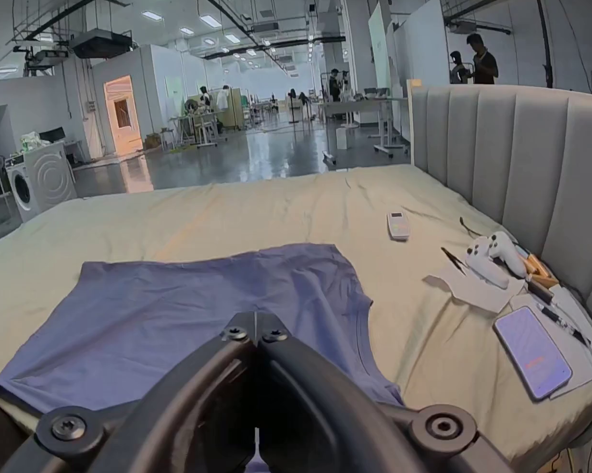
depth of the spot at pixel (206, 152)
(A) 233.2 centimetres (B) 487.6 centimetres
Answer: B
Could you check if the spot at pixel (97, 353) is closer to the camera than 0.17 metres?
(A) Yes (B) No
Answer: B
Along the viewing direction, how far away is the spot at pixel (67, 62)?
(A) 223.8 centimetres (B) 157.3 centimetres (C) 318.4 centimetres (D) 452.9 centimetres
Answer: D
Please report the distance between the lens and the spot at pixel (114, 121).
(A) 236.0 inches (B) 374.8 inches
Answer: A
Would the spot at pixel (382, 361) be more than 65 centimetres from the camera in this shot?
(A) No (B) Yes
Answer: A
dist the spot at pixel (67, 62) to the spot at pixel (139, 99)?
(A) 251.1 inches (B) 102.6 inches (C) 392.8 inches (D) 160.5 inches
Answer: B
